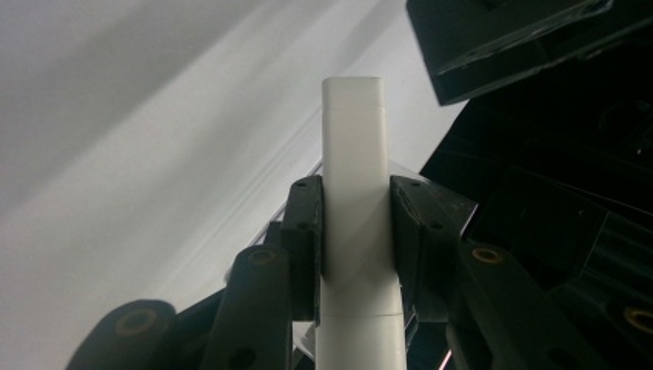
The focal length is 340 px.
In this image, the depth of the stick at 354,201 is roughly 7.9 cm.
The point at 367,39 appears at a camera distance of 19.8 cm.
From where the picture was taken, the point at 413,100 is about 31.8 cm away.
The estimated distance from the stick at 354,201 to the point at 413,100 is 26.4 cm.
The photo places the point at 66,151 at a depth of 10.0 cm.
The depth of the point at 622,33 is 11.3 cm.
The camera sees the point at 190,107 at a depth of 12.5 cm.
In the depth comparison of the point at 395,111 and the point at 62,225, the closer one is the point at 62,225.
